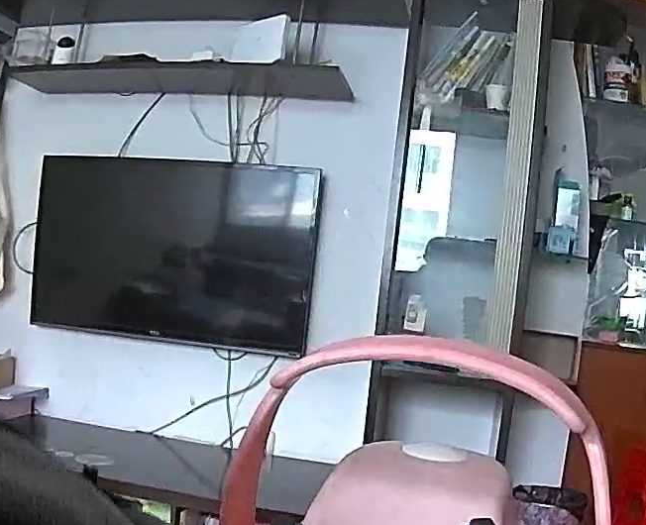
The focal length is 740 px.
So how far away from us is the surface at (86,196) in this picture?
2.66 meters
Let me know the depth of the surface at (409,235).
2.24 meters
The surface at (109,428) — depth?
2.67 meters
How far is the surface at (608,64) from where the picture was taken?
2.48 meters
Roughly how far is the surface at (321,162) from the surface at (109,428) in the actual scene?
1.25 meters
